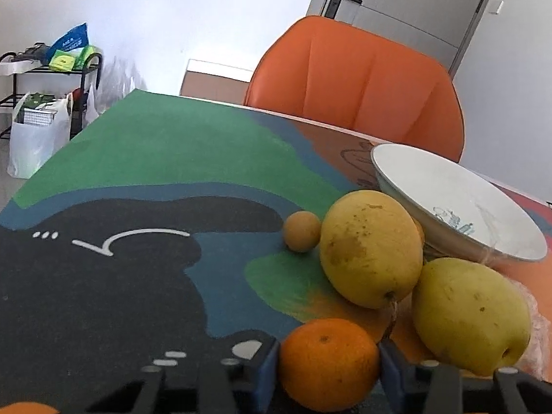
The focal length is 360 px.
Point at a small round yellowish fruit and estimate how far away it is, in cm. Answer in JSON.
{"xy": [302, 232], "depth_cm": 23.1}
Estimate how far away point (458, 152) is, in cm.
72.9
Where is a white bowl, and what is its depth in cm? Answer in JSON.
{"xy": [461, 202], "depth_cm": 39.5}
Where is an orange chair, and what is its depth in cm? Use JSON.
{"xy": [360, 83], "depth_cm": 71.8}
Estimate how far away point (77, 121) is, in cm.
136.9
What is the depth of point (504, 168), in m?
1.357
